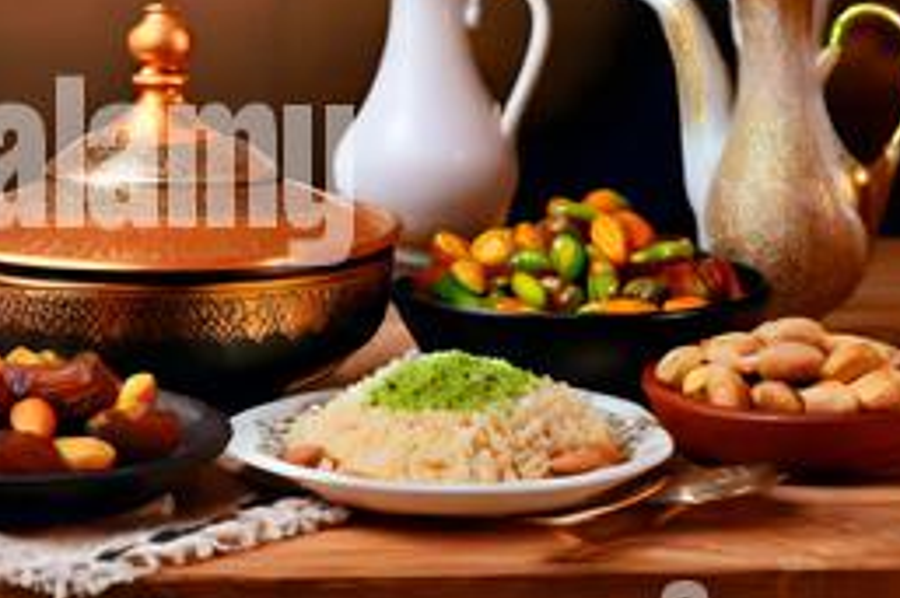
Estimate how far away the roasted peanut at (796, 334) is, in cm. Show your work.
Opposite edges: (757, 327), (828, 335)
Real size ≈ 4.0 cm
Apparent size = √((828 - 757)² + (335 - 327)²) = 71 px
Focal length ≈ 2040 px
Depth = focal length · real size / apparent size = 2040 · 4.0 / 71 = 114.9 cm
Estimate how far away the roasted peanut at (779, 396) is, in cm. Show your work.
Opposite edges: (749, 396), (799, 397)
Real size ≈ 2.7 cm
Apparent size = √((799 - 749)² + (397 - 396)²) = 50 px
Depth = focal length · real size / apparent size = 2040 · 2.7 / 50 = 110.2 cm
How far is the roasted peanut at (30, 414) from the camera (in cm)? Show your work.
Opposite edges: (8, 417), (57, 418)
Real size ≈ 2.4 cm
Apparent size = √((57 - 8)² + (418 - 417)²) = 49 px
Depth = focal length · real size / apparent size = 2040 · 2.4 / 49 = 99.9 cm
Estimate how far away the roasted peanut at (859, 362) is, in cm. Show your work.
Opposite edges: (824, 360), (889, 360)
Real size ≈ 3.5 cm
Apparent size = 889 - 824 = 65 px
Depth = focal length · real size / apparent size = 2040 · 3.5 / 65 = 109.8 cm
